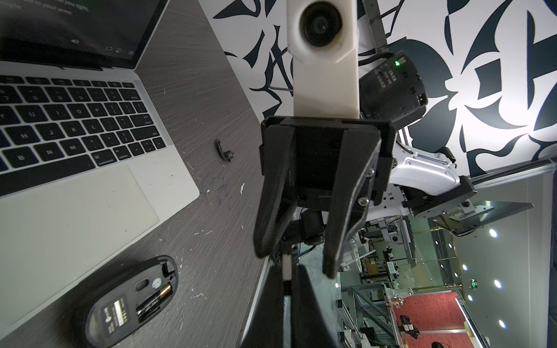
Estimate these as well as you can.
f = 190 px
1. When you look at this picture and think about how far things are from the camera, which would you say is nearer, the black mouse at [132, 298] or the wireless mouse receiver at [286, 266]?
The wireless mouse receiver
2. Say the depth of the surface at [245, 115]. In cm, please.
About 62.8 centimetres
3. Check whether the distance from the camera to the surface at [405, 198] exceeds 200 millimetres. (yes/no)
Yes
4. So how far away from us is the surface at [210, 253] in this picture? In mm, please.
About 339 millimetres
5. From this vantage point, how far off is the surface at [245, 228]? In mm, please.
About 447 millimetres
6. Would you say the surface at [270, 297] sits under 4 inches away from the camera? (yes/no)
Yes
